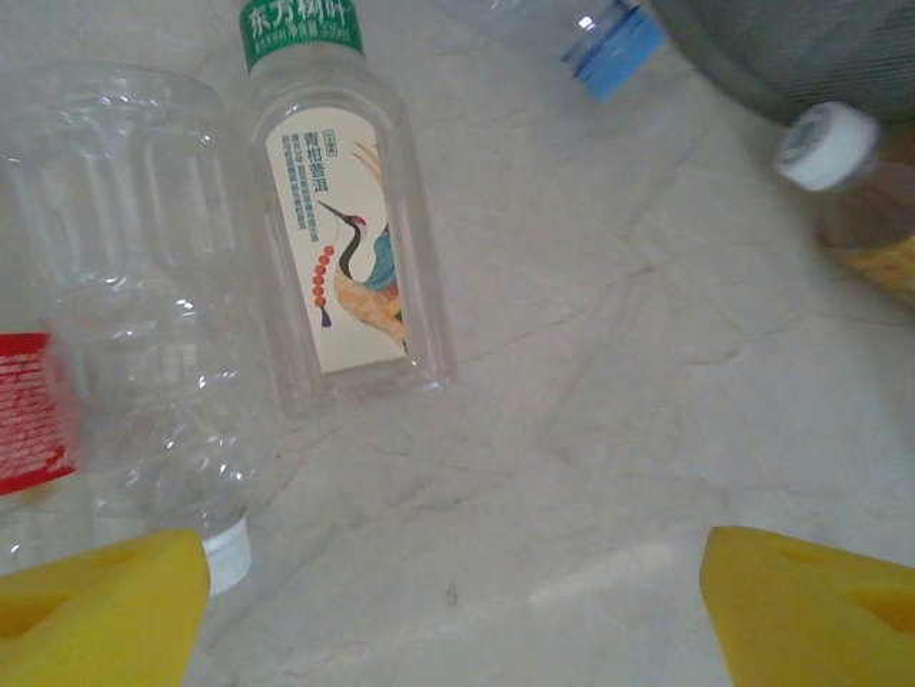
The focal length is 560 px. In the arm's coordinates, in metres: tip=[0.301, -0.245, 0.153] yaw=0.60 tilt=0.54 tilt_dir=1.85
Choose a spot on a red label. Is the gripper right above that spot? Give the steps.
Red label: pixel (33, 450)
Going straight down, the gripper lands at: (389, 454)
Offset right in the picture ~ -0.108 m
Offset up in the picture ~ 0.009 m
Picture right, in the arm's axes = (cos(yaw), sin(yaw)) = (cos(0.60), sin(0.60)) = (0.825, 0.565)
Picture up, in the arm's axes = (-sin(yaw), cos(yaw)) = (-0.565, 0.825)
Move = offset right * picture right + offset up * picture up = -0.108 * (0.825, 0.565) + 0.009 * (-0.565, 0.825) = (-0.094, -0.054) m
New position = tip + move = (0.301, -0.245) + (-0.094, -0.054) = (0.207, -0.299) m
Length of the move = sqrt((-0.094)**2 + (-0.054)**2) = 0.108 m
Lined up (within 0.02 m)? 0.108 >= 0.02, so no
